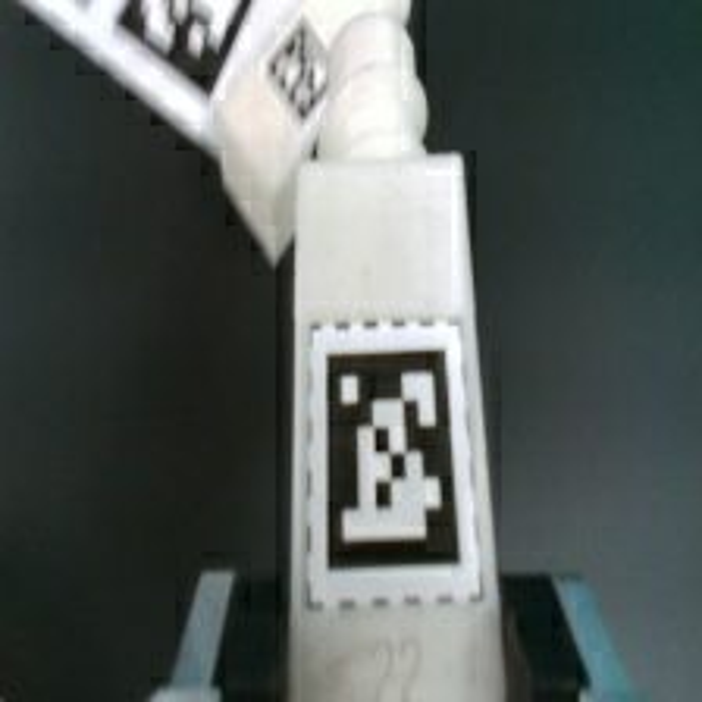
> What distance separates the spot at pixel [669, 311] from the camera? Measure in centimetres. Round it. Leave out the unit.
22
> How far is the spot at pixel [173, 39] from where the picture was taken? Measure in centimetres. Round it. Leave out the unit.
22
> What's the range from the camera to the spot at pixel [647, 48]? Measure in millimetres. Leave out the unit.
252
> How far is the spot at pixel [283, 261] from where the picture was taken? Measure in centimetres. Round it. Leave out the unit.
20
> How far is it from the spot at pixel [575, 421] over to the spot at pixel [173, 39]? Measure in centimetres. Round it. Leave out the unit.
19
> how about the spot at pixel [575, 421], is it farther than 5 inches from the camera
Yes.
